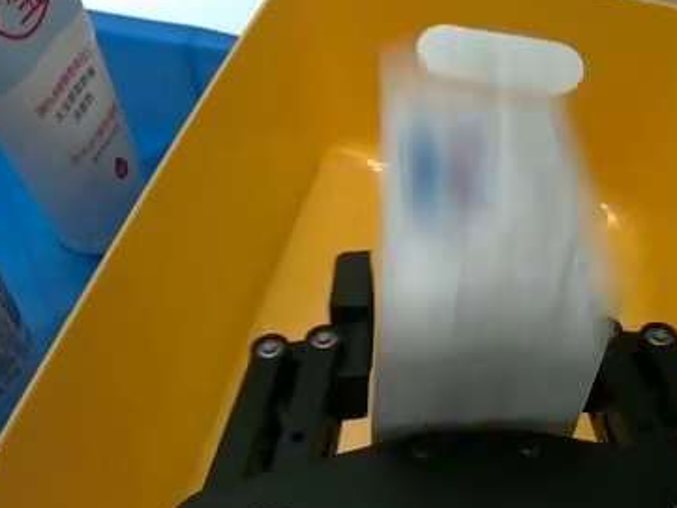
Depth ordering question: point 293,312 in front of point 542,486 relative to the camera? Answer yes or no. no
Checking: how far is point 216,239 from my camera right now? Tell me briefly. Around 27.8 centimetres.
What's the depth to point 563,480? Tell me briefly. Maybe 11.0 centimetres.
What's the camera depth reading for point 601,177? Tell me briefly. Approximately 36.2 centimetres.
Could you estimate how far point 179,244 is from the camera? Answer in a sentence. The depth is 24.9 centimetres.
Let me check the distance from point 542,486 to point 179,244. Tell me briefly. roughly 16.6 centimetres
What's the depth to point 255,59? Tell me briefly. Approximately 28.5 centimetres.
